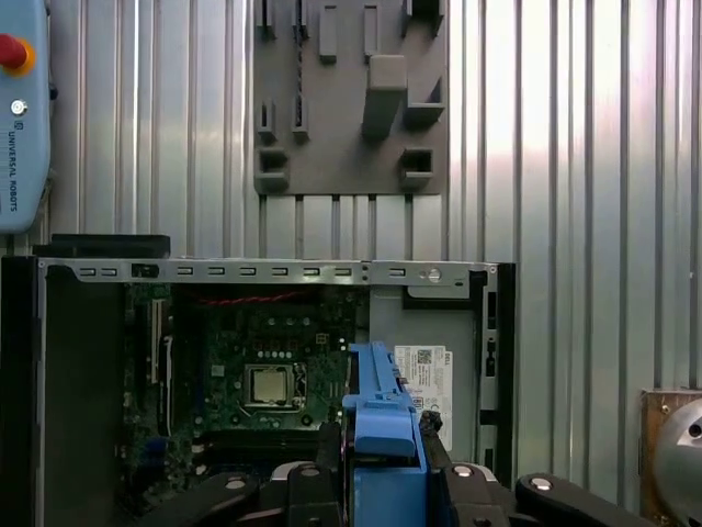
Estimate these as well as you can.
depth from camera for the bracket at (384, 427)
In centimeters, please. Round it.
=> approximately 13 centimetres
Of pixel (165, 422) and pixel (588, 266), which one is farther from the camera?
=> pixel (588, 266)
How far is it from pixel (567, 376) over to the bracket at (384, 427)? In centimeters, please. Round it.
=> approximately 42 centimetres
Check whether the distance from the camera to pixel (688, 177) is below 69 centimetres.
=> yes
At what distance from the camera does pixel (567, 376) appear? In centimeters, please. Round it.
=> approximately 47 centimetres
